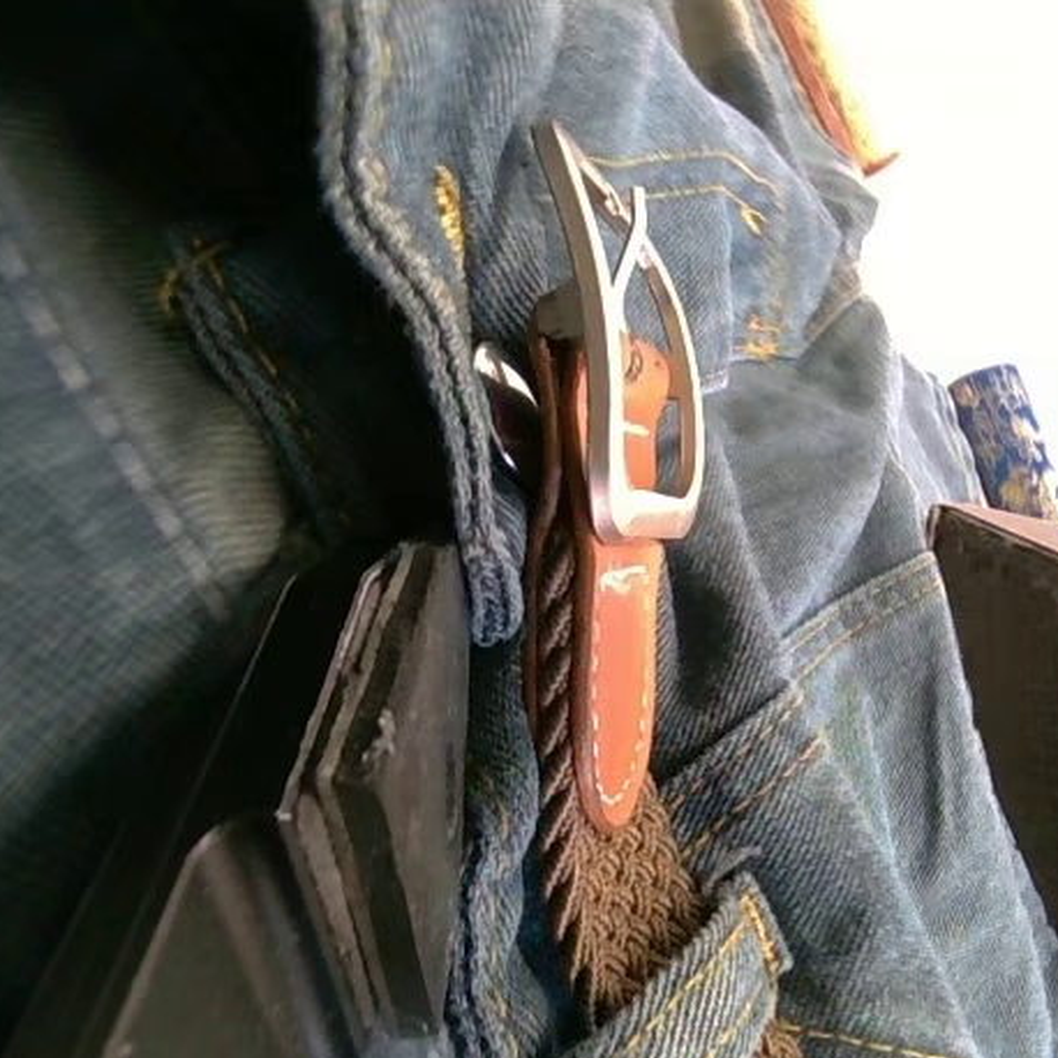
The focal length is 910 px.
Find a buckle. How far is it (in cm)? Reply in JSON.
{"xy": [583, 310], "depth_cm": 9.4}
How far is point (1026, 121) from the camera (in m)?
0.530
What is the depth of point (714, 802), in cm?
11.5
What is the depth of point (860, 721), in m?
0.164
